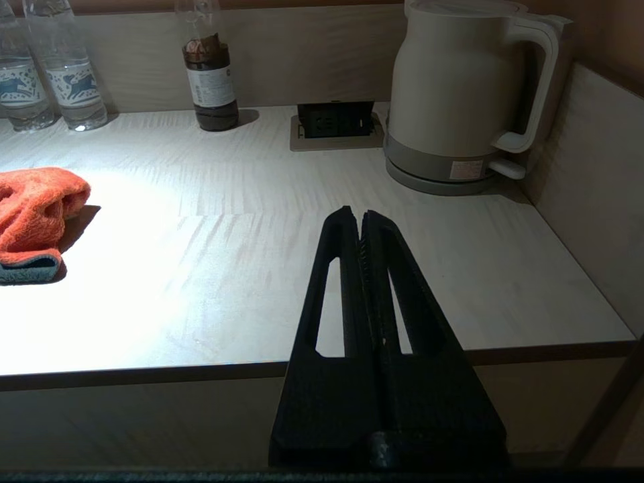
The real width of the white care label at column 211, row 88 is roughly 0.059 metres.
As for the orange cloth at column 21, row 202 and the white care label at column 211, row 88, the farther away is the white care label.
